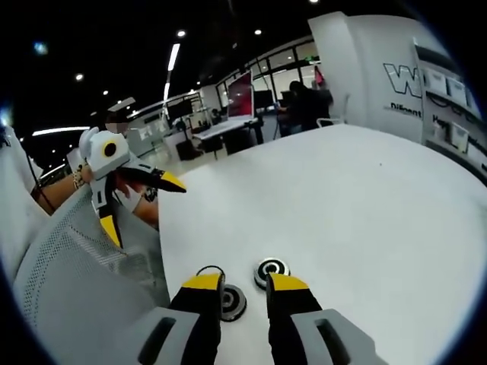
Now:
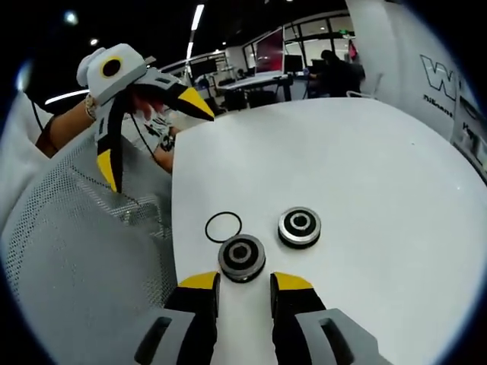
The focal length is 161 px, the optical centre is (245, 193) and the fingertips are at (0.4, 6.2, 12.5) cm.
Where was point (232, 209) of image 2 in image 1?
[215, 262]
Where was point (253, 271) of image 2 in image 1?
[237, 312]
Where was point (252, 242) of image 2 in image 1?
[233, 291]
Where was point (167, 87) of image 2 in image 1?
[149, 171]
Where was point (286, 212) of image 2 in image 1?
[260, 262]
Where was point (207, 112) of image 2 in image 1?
[185, 185]
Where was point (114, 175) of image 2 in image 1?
[118, 236]
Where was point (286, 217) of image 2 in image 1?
[259, 267]
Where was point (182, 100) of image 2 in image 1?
[163, 180]
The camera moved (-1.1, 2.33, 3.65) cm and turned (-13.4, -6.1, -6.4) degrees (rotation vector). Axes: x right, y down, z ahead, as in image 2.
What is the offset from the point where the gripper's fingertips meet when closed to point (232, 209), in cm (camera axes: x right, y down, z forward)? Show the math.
Match in image 1: (215, 262)
Lens distortion: small
Without the rotation = (215, 262) rotated by (13.4, 6.1, 6.4) degrees = (229, 218)
Shift in y = 218 - 209 = 9 px, too small to triangulate
Depth by eye ~ 19.8 cm
Right of the camera = (x - centre x) * depth / focal length = (232 - 245) * 19.8 / 161 = -1.6 cm
Down from the camera = (y - centre y) * depth / focal length = (209 - 193) * 19.8 / 161 = 2.0 cm
From the fingertips = (right, down, depth) - fingertips = (-1.6, 2.0, 19.8) - (0.4, 6.2, 12.5) = (-2.0, -4.2, 7.3) cm
Between the fingers? no
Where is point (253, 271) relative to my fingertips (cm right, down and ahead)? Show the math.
Match in image 1: (237, 312)
Lens distortion: too large to triangulate
Depth by eye ~ 12.1 cm
Right of the camera ~ 0.7 cm
Down from the camera ~ 6.4 cm
From the fingertips = (right, down, depth) - fingertips = (0.7, 6.4, 12.1) - (0.4, 6.2, 12.5) = (0.3, 0.2, -0.4) cm
Between the fingers? yes
